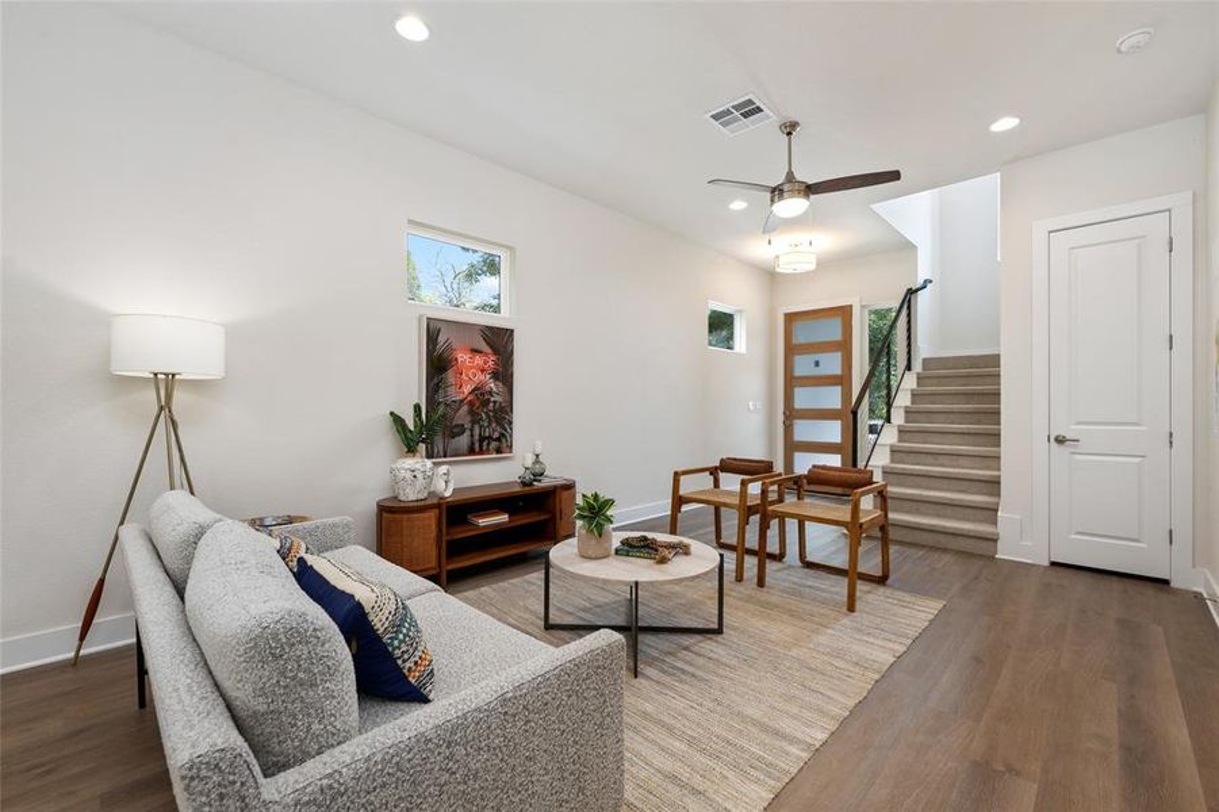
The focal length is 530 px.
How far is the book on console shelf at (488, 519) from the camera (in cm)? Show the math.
Opposite edges: (468, 521), (509, 515)
True size: about 28.6 cm
Apparent size = sqrt((509 - 468)^2 + (521 - 515)^2) = 41 px
Depth = focal length * true size / apparent size = 530 * 28.6 / 41 = 369.7 cm
